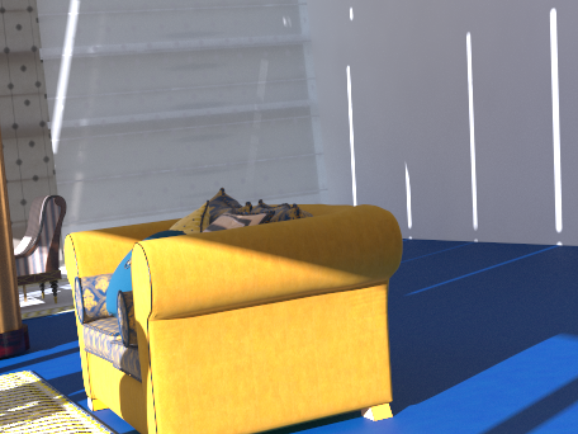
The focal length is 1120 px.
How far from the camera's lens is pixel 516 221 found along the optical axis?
10838 millimetres

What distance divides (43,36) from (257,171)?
10.2 ft

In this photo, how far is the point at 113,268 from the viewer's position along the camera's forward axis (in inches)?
216

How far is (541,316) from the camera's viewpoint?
252 inches

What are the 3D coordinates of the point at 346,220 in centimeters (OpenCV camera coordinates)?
(22, 1, 432)

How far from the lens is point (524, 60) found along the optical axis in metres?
10.3

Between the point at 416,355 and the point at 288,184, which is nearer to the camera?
the point at 416,355

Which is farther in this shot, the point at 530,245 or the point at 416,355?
the point at 530,245

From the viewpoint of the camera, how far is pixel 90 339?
5.19 meters

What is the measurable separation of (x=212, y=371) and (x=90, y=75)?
1021cm

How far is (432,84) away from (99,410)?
7345 millimetres

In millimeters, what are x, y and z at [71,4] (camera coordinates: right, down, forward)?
(-2598, -2566, 13887)

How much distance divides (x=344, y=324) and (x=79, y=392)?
2.12 metres

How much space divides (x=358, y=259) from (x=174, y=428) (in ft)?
2.93

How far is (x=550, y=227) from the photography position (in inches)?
405

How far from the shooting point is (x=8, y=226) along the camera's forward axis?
7.71m

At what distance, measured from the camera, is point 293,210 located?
4539mm

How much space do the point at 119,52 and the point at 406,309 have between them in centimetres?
769

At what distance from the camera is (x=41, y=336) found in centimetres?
851

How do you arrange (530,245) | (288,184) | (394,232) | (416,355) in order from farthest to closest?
1. (288,184)
2. (530,245)
3. (416,355)
4. (394,232)

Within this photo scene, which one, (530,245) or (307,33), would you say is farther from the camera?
(307,33)

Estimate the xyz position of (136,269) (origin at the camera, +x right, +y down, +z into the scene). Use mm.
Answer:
(-533, 182, 4130)

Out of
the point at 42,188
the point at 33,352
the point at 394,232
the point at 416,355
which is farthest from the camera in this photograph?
the point at 42,188
